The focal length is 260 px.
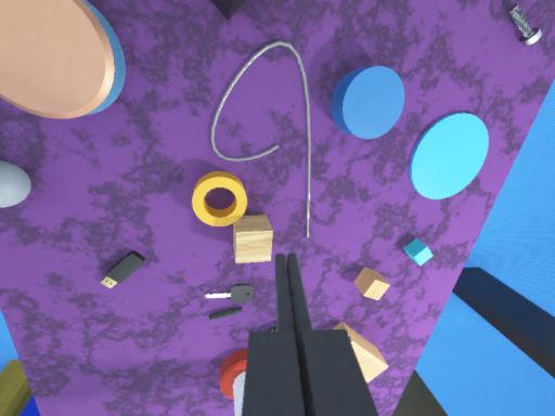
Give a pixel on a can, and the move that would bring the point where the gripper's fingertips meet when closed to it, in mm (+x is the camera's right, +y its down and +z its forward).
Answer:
[59, 57], offset (-148, -136, 1)

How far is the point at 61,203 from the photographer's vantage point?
239mm

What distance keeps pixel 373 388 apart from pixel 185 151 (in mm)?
532

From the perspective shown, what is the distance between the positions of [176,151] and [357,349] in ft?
1.155

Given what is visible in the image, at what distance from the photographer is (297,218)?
30.1 centimetres

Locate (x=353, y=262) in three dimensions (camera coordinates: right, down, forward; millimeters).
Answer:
(102, 73, 349)

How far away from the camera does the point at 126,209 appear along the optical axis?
0.834 ft

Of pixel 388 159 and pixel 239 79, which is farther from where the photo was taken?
pixel 388 159

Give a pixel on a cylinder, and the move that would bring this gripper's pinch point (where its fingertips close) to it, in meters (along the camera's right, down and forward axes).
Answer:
(368, 102), offset (0.077, -0.134, 0.068)

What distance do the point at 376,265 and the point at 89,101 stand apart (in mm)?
357

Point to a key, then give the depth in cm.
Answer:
[235, 294], 32.2 cm

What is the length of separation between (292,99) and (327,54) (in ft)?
0.163

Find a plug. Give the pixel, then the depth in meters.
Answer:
(224, 313), 0.325 meters

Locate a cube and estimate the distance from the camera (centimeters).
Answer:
[253, 238], 25.7 centimeters

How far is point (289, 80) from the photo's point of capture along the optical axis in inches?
9.43

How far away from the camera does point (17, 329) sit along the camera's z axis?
280 millimetres

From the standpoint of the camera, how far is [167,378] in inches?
14.16

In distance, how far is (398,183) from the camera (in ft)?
1.025

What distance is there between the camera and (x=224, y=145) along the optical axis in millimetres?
250

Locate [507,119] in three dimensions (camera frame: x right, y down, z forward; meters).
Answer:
(0.273, -0.105, 0.310)

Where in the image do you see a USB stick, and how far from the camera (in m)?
(123, 269), 0.270 m

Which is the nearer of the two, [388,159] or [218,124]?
[218,124]

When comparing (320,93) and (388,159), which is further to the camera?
(388,159)
